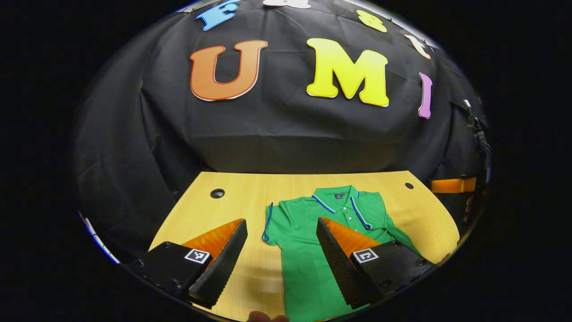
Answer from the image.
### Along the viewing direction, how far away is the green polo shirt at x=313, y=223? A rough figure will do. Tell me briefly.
Around 34 cm.

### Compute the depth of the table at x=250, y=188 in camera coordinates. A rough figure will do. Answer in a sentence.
I'd say 48 cm.

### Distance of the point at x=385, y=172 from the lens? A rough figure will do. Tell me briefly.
59 cm from the camera.

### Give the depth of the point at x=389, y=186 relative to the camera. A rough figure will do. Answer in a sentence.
I'd estimate 48 cm.

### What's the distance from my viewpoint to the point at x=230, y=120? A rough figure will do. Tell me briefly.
Approximately 46 cm.

